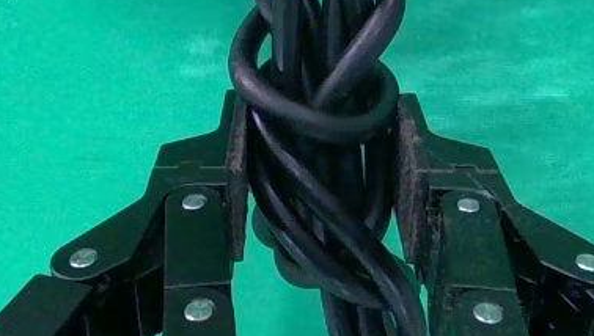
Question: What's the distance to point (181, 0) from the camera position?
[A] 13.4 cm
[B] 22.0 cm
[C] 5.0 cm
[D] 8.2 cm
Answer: B

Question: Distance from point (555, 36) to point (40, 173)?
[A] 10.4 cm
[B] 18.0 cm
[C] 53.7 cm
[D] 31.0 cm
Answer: B

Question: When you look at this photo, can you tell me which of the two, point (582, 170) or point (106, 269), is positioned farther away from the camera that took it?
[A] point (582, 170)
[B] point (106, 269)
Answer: A

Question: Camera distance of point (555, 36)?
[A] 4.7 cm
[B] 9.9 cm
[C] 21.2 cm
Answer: C

